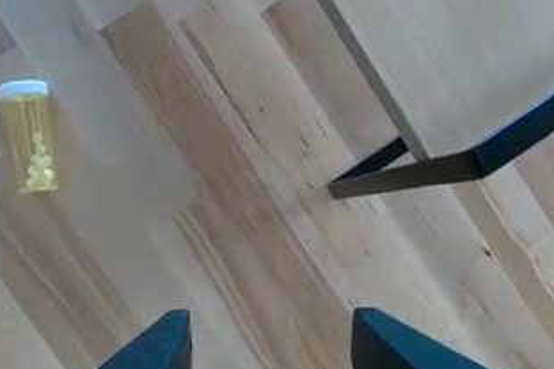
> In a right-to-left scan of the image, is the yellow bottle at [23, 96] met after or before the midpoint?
After
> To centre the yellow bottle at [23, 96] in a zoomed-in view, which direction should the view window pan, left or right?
Left
